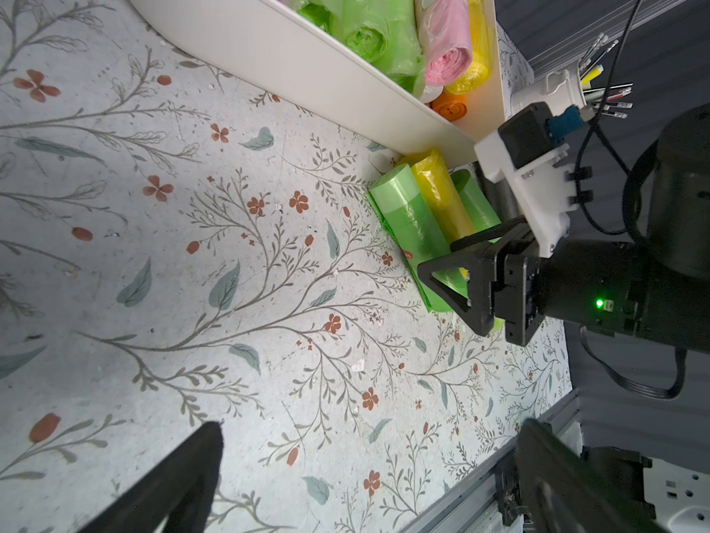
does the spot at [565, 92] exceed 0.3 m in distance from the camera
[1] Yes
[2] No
1
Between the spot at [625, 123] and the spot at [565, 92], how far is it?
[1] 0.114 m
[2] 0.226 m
2
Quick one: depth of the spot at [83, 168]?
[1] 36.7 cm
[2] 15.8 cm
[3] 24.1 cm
2
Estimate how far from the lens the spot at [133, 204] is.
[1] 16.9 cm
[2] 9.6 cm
1
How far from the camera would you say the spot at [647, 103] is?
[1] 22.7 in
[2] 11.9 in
1
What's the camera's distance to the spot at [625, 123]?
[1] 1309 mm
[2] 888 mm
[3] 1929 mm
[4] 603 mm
4
